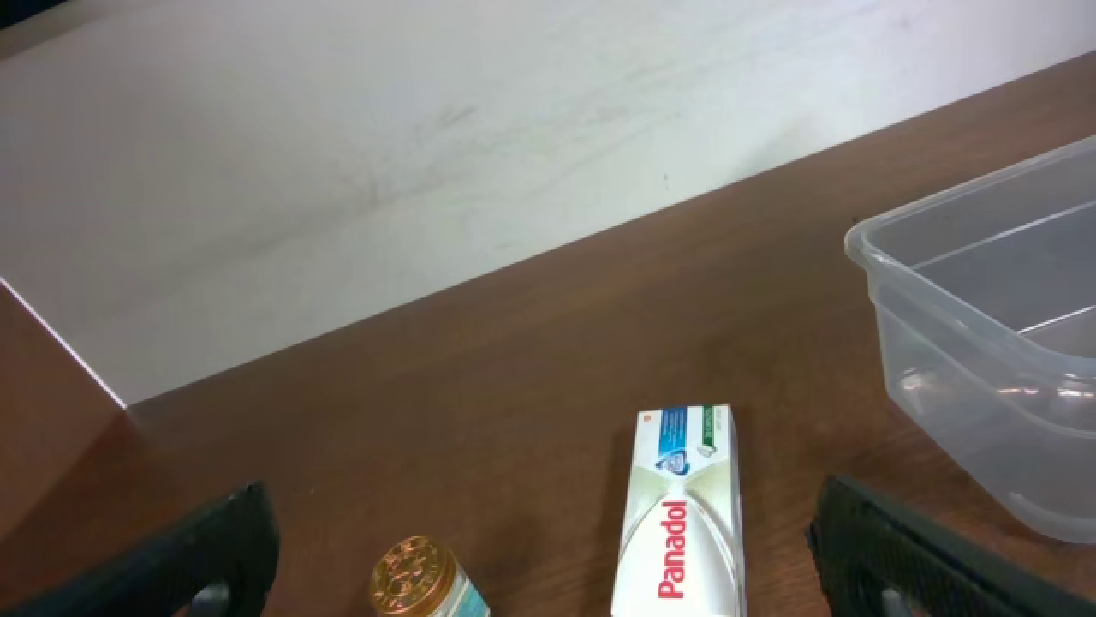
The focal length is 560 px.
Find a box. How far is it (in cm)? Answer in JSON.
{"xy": [679, 564], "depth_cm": 23.3}
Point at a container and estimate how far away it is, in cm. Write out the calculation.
Position in the image: (420, 585)
Edges: (372, 576), (466, 576)
Apparent size = 466 - 372 = 94 px
Actual size ~ 4.2 cm
Distance = focal length * actual size / apparent size = 560 * 4.2 / 94 = 25.0 cm
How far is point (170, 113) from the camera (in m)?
0.537
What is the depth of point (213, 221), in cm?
58.5
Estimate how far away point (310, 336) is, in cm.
65.2
